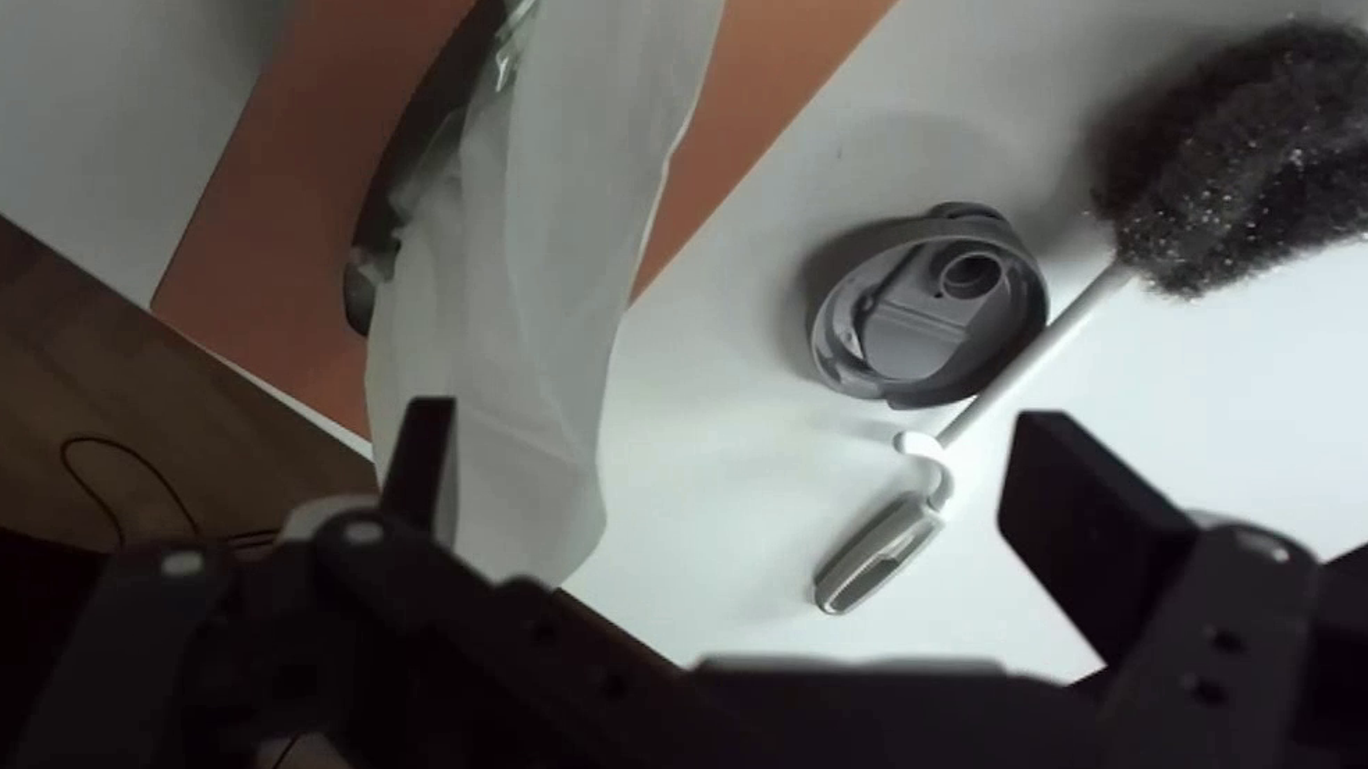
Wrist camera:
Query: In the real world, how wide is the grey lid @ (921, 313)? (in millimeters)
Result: Best guess: 92 mm.
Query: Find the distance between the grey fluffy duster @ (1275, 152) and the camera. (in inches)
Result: It's 11.6 in away.
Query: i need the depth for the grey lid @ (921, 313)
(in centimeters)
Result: About 38.4 cm.
